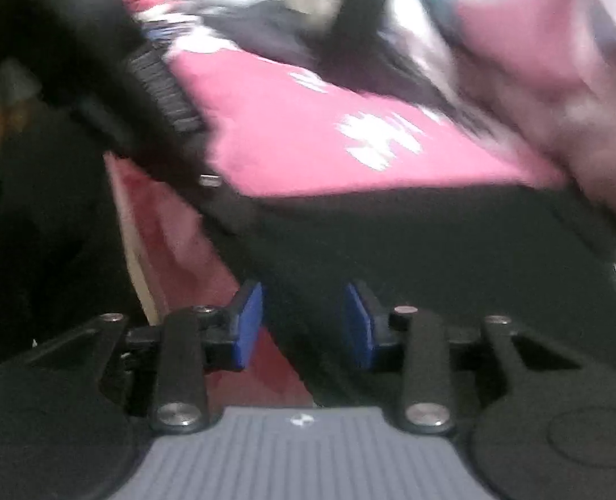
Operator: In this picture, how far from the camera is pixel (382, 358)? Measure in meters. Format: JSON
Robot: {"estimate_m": 0.096}
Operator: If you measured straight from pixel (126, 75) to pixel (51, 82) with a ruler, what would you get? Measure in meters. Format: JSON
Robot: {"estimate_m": 0.033}
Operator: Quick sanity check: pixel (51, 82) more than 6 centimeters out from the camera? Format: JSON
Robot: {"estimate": true}
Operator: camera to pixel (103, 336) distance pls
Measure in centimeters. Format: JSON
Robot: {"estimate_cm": 8.0}
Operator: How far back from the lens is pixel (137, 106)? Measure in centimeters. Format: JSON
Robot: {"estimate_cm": 13.4}
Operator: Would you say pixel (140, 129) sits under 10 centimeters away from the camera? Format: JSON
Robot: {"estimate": false}
